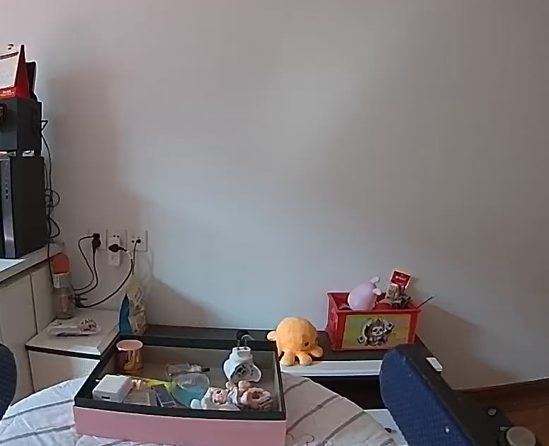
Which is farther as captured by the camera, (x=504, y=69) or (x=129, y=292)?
(x=504, y=69)

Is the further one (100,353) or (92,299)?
(92,299)

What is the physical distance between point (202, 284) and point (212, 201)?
1.087 ft

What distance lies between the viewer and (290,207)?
169.3cm

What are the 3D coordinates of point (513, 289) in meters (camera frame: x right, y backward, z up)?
(1.119, -1.792, -0.299)

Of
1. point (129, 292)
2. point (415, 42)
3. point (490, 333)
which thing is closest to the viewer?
point (129, 292)

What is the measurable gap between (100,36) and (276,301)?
1305mm

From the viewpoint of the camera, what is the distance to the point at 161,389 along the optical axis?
1.960ft

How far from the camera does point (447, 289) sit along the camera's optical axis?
1.77 metres

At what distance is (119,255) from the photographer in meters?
1.66

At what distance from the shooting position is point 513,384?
1857 mm

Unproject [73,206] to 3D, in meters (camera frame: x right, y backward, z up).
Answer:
(-0.812, -1.641, 0.069)

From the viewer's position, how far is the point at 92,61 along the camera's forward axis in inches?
62.46

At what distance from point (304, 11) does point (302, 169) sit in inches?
25.42

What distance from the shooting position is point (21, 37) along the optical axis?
61.12 inches

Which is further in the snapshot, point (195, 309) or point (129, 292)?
point (195, 309)

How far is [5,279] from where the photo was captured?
3.924ft

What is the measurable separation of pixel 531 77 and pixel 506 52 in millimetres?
170

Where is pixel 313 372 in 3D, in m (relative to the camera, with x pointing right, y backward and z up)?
(0.140, -1.384, -0.490)

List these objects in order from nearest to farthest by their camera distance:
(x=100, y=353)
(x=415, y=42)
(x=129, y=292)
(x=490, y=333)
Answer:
1. (x=100, y=353)
2. (x=129, y=292)
3. (x=415, y=42)
4. (x=490, y=333)

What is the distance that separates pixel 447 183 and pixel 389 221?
0.30m

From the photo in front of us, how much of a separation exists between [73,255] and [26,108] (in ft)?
2.08

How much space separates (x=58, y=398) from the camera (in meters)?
0.56
